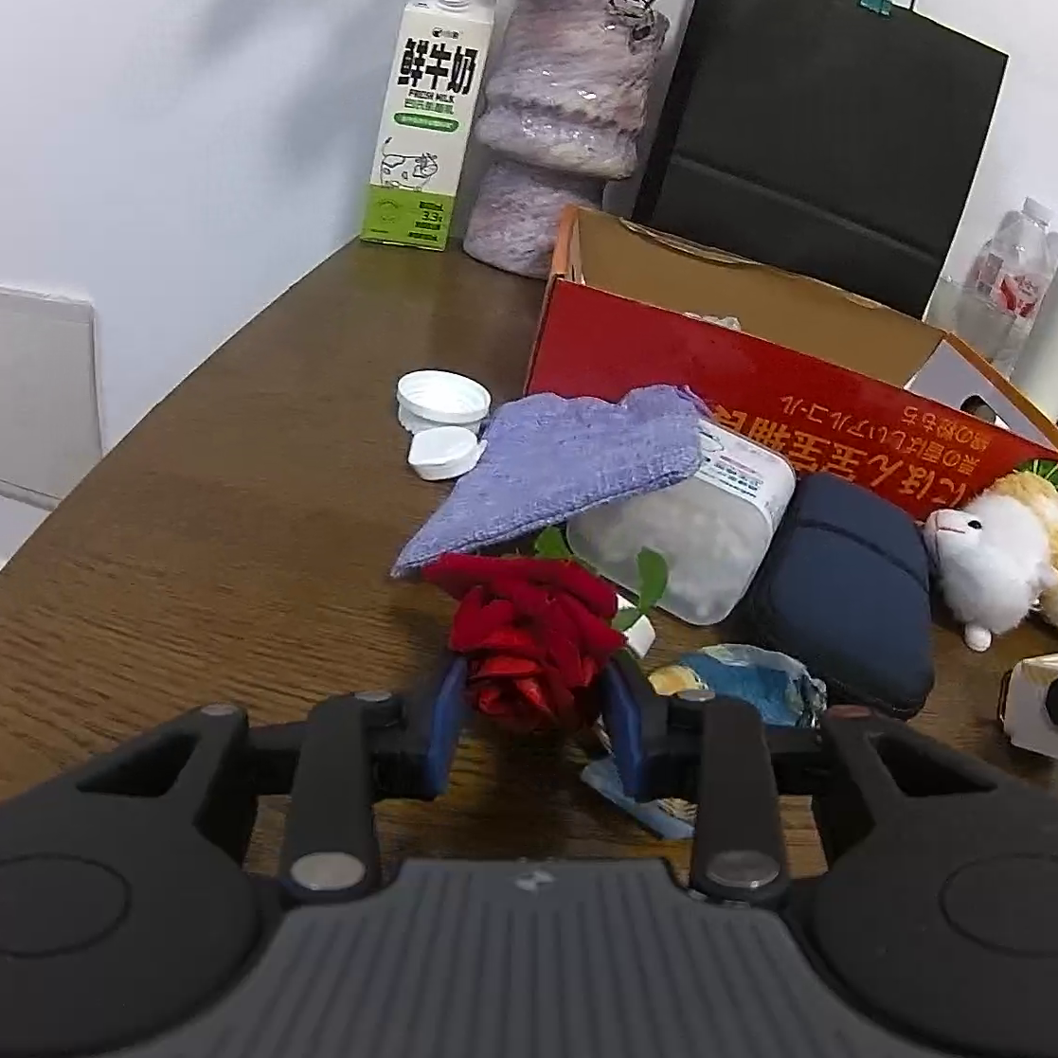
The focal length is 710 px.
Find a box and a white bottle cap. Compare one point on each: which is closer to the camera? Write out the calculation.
Box: pixel (851, 387), depth ≈ 30.9 cm
White bottle cap: pixel (446, 452), depth ≈ 28.0 cm
Comparison: 28.0 < 30.9
Answer: white bottle cap
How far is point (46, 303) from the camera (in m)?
0.693
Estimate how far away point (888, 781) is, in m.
0.074
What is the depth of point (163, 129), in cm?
59.7
